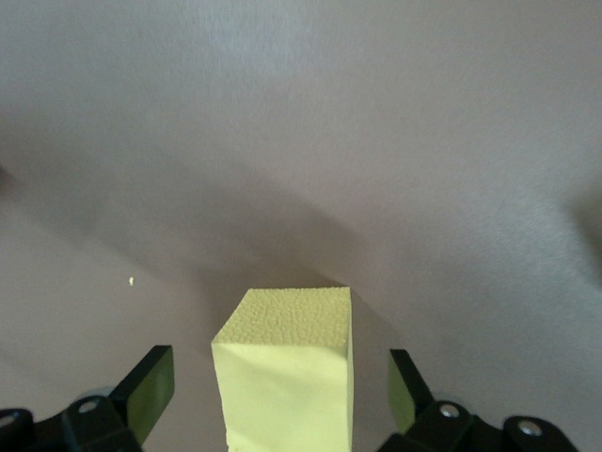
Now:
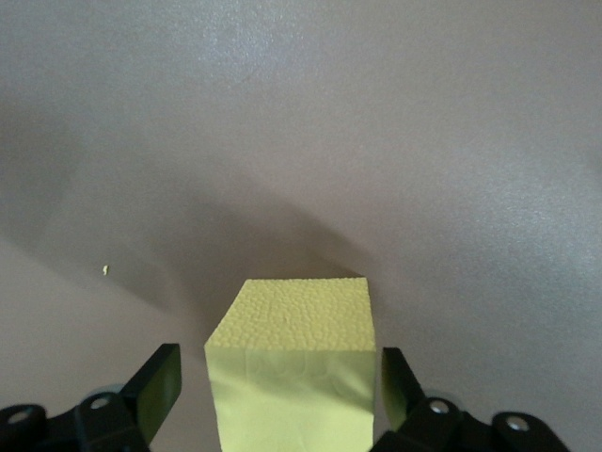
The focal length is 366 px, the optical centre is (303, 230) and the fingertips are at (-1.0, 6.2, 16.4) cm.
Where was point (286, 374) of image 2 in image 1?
[276, 368]
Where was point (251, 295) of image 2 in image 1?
[252, 302]
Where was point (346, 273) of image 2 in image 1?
[334, 283]
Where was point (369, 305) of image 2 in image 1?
[347, 310]
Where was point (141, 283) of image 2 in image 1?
[161, 291]
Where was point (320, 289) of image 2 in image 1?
[309, 297]
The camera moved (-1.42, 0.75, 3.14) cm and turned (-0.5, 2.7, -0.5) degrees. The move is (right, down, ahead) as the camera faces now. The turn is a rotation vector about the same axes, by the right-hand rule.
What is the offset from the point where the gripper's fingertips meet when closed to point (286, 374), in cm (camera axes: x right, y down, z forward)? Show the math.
Match in image 1: (276, 368)
Lens distortion: small
With the camera's turn undone = (276, 368) rotated by (0.5, -2.7, 0.5) degrees = (258, 365)
Parallax in x = 258 - 286 = -28 px
Pixels from centre = 258 - 303 = -45 px
Depth = (focal length * move right - pixels from centre * move ahead) / parallax = (366 * (-1.42) - (-45) * 3.14) / (-28) = (-519.72 - (-141.3)) / (-28) = -378.42 / (-28) = 13.5 cm
Right of the camera = (x - centre x) * depth / focal length = (286 - 303) * 13.5 / 366 = -0.6 cm
Down from the camera = (y - centre y) * depth / focal length = (374 - 230) * 13.5 / 366 = 5.3 cm
Offset = (right, down, depth) - fingertips = (-0.6, 5.3, 13.5) - (-1.0, 6.2, 16.4) = (0.4, -0.9, -2.9) cm
Between the fingers? maybe
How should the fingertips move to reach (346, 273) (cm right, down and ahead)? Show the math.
Match in image 1: (334, 283)
Lens distortion: small
With the camera's turn undone = (334, 283) rotated by (0.5, -2.7, 0.5) degrees = (316, 280)
Parallax in x = 316 - 346 = -30 px
Pixels from centre = 316 - 303 = 13 px
Depth = (focal length * move right - pixels from centre * move ahead) / parallax = (366 * (-1.42) - 13 * 3.14) / (-30) = (-519.72 - 40.82) / (-30) = -560.54 / (-30) = 18.7 cm
Right of the camera = (x - centre x) * depth / focal length = (346 - 303) * 18.7 / 366 = 2.2 cm
Down from the camera = (y - centre y) * depth / focal length = (273 - 230) * 18.7 / 366 = 2.2 cm
Offset = (right, down, depth) - fingertips = (2.2, 2.2, 18.7) - (-1.0, 6.2, 16.4) = (3.2, -4.0, 2.3) cm
Between the fingers? no
